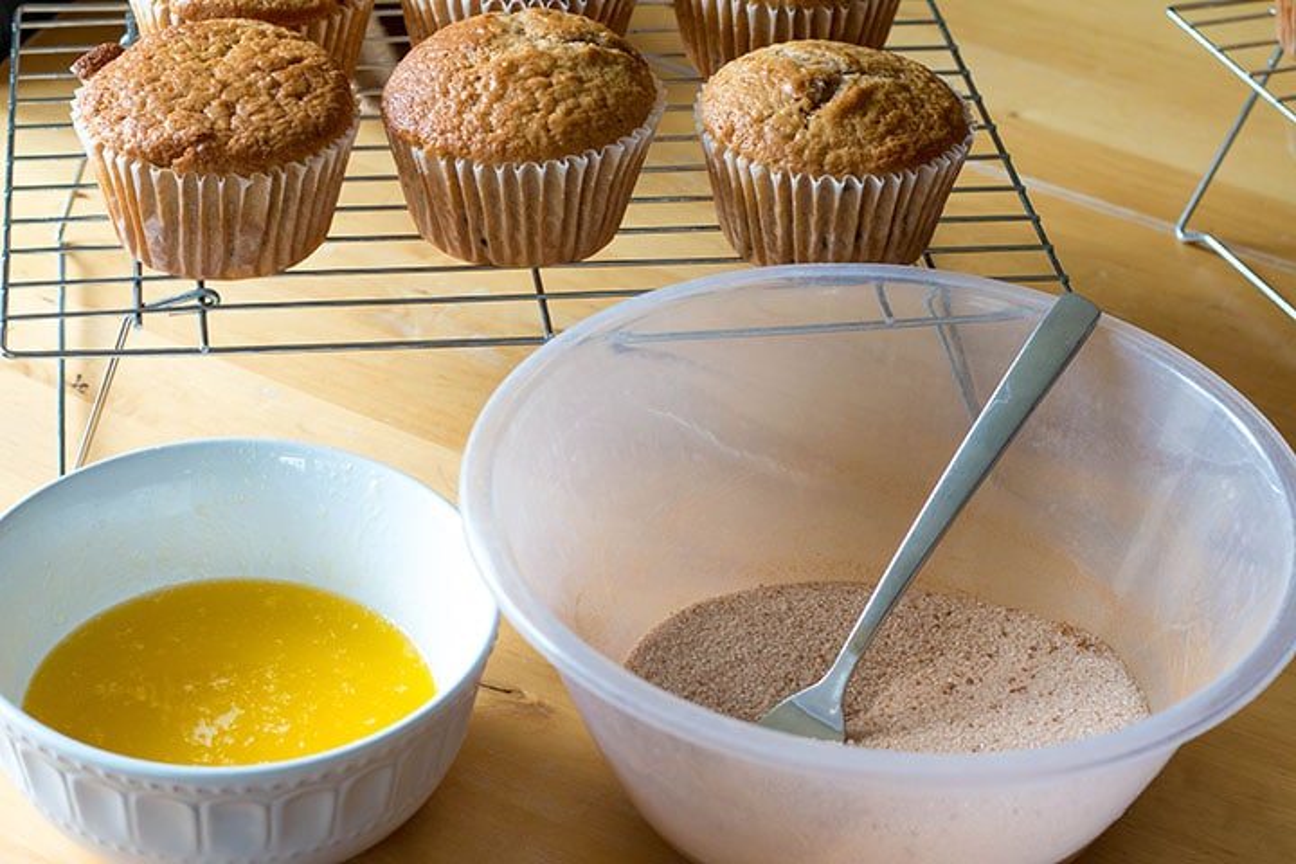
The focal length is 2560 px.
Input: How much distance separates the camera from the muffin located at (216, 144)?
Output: Roughly 63.7 cm.
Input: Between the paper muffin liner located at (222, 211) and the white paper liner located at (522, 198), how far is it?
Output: Roughly 8.0 cm.
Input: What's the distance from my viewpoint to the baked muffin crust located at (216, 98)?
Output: Roughly 64.6 cm.
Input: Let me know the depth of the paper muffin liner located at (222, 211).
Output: Roughly 64.9 cm.
